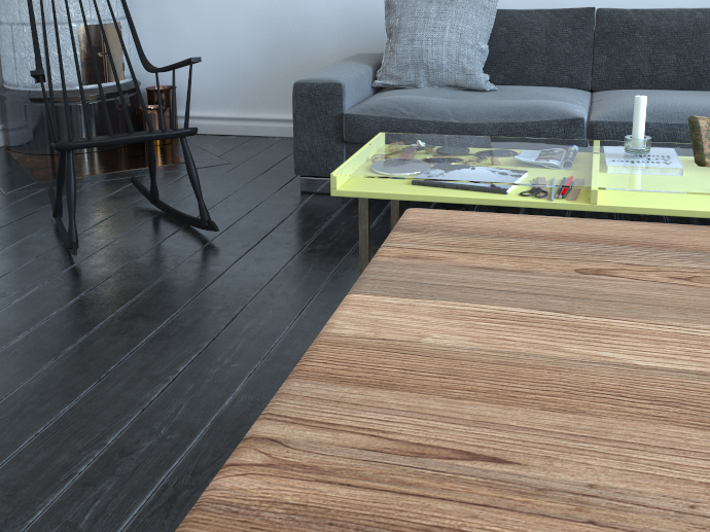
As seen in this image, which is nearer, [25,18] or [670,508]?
[670,508]

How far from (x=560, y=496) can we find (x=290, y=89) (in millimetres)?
4561

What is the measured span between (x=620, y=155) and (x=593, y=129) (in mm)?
7293

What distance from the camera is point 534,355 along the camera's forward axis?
0.68m

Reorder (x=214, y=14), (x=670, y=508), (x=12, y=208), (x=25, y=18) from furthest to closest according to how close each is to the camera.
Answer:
(x=214, y=14)
(x=25, y=18)
(x=12, y=208)
(x=670, y=508)

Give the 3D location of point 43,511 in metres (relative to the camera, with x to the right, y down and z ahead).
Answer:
(-0.58, 0.46, 1.71)

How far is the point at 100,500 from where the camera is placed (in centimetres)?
174

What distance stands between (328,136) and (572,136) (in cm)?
97

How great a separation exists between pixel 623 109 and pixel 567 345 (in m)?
3.01

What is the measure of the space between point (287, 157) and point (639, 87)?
5.50ft

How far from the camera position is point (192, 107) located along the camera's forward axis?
5.10 metres

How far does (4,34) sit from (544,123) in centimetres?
284

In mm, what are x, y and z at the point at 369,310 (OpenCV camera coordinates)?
(12, 36, 758)

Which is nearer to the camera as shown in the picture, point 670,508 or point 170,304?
point 670,508

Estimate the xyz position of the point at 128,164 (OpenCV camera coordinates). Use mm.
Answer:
(-1124, -503, 4409)

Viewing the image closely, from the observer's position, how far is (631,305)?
76 cm

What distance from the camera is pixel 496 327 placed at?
724 mm

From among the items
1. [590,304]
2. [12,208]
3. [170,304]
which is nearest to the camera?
[590,304]

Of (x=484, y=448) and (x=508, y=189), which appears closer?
(x=484, y=448)

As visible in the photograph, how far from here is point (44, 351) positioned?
2.37 metres

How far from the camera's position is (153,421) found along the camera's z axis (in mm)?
2023

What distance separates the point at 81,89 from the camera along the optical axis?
345 cm

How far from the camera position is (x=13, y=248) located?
10.4ft
